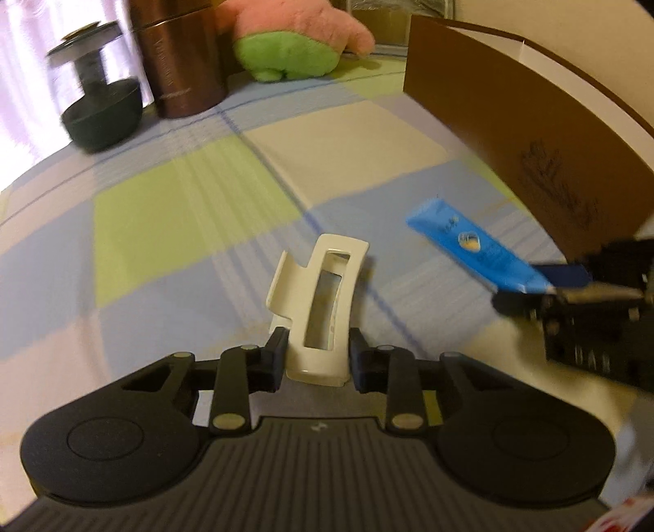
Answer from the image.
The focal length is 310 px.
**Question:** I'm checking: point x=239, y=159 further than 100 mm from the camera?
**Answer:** Yes.

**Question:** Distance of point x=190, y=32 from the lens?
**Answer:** 27 cm.

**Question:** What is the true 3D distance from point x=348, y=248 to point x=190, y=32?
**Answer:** 33 cm.

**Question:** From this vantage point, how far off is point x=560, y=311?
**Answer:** 12 cm.

